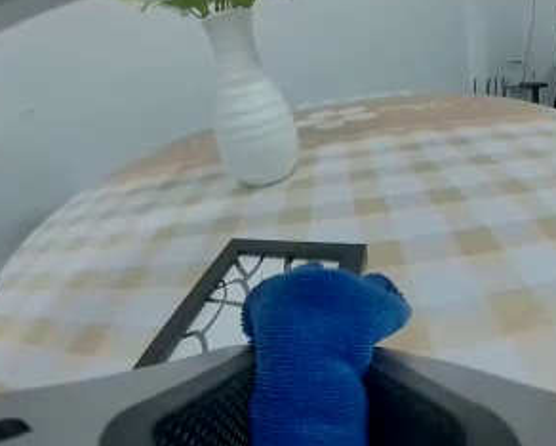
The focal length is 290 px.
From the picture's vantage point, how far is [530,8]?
1377mm

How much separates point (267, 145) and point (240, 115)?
4.5 cm

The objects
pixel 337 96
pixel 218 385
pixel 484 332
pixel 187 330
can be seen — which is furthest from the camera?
pixel 337 96

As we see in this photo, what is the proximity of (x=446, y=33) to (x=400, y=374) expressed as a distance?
6.873 ft

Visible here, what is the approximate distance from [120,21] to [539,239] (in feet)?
4.422

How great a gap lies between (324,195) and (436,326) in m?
0.182

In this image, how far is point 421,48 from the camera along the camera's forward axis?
1.402 m

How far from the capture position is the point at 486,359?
0.111m

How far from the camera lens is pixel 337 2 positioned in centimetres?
115.8

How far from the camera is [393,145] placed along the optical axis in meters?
0.367

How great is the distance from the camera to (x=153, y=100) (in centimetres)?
108.1

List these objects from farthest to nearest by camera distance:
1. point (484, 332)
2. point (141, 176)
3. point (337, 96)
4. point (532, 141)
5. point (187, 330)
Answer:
1. point (337, 96)
2. point (141, 176)
3. point (532, 141)
4. point (187, 330)
5. point (484, 332)

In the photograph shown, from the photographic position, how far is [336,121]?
0.551 m

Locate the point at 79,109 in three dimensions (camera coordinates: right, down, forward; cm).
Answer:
(-79.0, -42.7, 98.4)

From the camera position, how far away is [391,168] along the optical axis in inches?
12.19

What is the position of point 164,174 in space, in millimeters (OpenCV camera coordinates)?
(-206, -86, 506)

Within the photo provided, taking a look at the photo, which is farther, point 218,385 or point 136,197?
point 136,197

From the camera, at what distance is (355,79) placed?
1.360 m

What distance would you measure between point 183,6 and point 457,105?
52.2cm

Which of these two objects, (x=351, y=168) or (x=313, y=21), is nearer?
(x=351, y=168)

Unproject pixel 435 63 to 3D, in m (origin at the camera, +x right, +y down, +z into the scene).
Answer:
(0.964, -1.005, 1.475)

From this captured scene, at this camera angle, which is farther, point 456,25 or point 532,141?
point 456,25

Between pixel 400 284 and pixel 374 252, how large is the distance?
0.125ft
